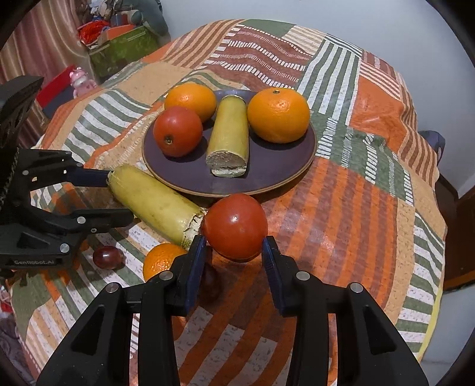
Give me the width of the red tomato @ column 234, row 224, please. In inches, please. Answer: 1.7 inches.
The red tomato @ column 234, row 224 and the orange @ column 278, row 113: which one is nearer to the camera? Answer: The red tomato.
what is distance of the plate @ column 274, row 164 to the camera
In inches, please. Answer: 6.7 inches.
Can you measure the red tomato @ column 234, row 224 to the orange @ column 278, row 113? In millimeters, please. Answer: 111 millimeters.
